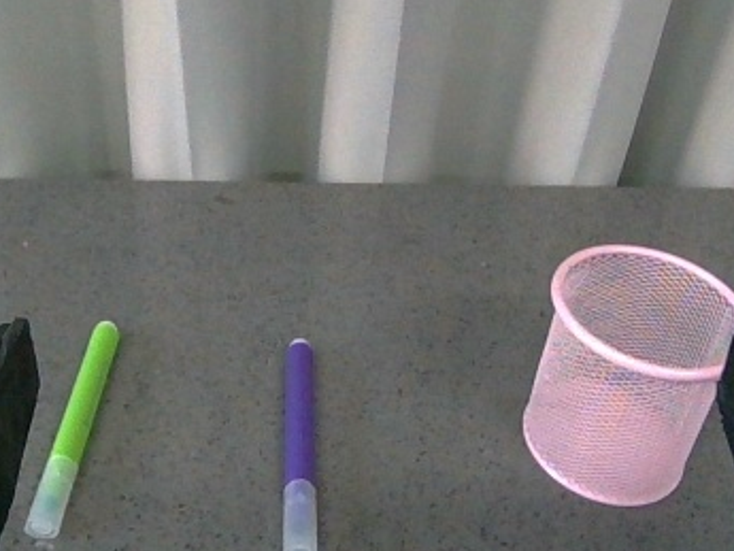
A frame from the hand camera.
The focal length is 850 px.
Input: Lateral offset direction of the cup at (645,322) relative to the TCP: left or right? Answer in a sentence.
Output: From the hand's current position, the cup at (645,322) is to the right.
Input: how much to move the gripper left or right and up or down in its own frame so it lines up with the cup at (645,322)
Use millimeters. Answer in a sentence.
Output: The in-plane displacement from the gripper axis to the cup at (645,322) amounts to 175 mm right and 214 mm down.
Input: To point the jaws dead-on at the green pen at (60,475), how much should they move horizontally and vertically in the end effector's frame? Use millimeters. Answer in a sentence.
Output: The sideways and vertical offset from the gripper's axis to the green pen at (60,475) is 120 mm left and 254 mm down.
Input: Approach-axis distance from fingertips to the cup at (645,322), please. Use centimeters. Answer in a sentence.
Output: Only counting the approach direction, the cup at (645,322) is forward of the fingertip plane by 26.6 cm.
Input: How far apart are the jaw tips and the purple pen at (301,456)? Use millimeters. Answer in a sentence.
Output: From the fingertips, the distance to the purple pen at (301,456) comes to 340 mm.
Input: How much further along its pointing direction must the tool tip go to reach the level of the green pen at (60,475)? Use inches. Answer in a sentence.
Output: The along-axis distance from the fingertips to the green pen at (60,475) works out to 8.0 in.
